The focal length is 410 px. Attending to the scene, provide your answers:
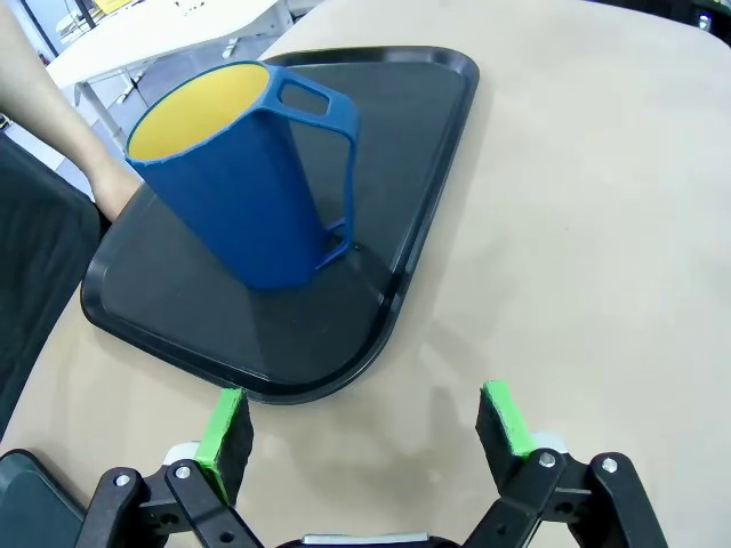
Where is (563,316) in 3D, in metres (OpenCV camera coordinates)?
(0.106, 0.019, 0.204)

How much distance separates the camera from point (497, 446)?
11.0 centimetres

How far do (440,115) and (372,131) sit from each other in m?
0.055

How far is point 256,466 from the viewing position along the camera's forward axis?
197 mm

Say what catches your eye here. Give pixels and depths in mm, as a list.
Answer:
- dark blue mug (246,183): 170 mm

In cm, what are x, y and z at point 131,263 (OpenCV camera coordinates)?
(-18.8, -1.5, 29.6)

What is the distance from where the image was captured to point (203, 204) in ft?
0.567

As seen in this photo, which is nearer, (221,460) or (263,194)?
(221,460)

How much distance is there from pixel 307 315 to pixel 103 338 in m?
0.170

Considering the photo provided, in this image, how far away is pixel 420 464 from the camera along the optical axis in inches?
7.15

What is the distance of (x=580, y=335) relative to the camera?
0.644 ft

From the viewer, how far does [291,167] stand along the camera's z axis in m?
0.188

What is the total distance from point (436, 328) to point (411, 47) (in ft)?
0.949

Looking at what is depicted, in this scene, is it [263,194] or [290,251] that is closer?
[263,194]

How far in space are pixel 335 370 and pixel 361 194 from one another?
125 mm

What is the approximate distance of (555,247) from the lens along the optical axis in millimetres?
227

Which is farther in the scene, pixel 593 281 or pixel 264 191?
pixel 593 281

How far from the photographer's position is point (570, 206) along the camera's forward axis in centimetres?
24.0
